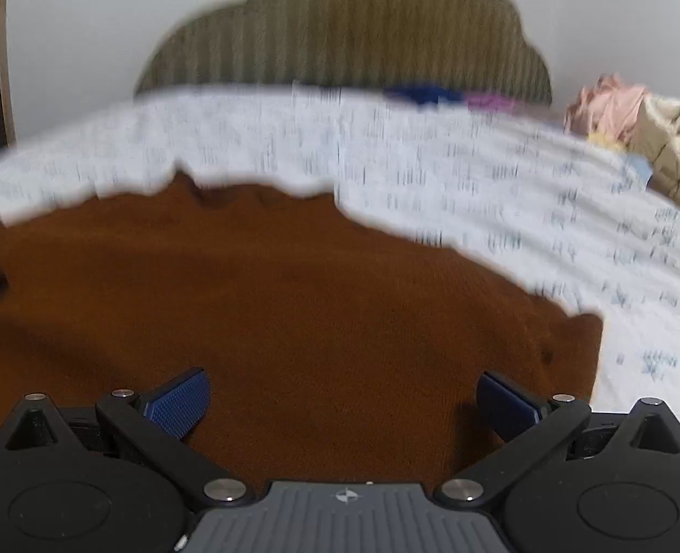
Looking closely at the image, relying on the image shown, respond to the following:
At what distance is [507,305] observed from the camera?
8.46 inches

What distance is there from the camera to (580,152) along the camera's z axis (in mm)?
553

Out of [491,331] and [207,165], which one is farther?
[207,165]

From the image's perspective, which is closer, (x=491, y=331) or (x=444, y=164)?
(x=491, y=331)

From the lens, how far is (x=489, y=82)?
172.7cm

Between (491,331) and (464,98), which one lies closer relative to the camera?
(491,331)

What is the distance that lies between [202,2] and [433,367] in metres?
1.384

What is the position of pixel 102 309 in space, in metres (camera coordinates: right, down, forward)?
(-0.134, 0.018, 0.200)

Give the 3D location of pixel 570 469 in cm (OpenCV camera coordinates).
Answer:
(4.0, 3.3, 5.6)

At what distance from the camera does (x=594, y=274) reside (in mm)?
269

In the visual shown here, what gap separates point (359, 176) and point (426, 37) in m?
1.403

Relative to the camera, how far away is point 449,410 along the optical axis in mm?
157

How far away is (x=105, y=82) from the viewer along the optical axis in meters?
1.036

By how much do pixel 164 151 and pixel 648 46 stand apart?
230.2cm

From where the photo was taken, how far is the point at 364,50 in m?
1.372

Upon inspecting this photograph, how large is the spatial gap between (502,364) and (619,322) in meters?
0.122

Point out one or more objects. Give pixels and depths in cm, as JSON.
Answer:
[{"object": "script-printed bedsheet", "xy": [486, 174], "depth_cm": 45.6}]

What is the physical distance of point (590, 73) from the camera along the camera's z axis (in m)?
1.751
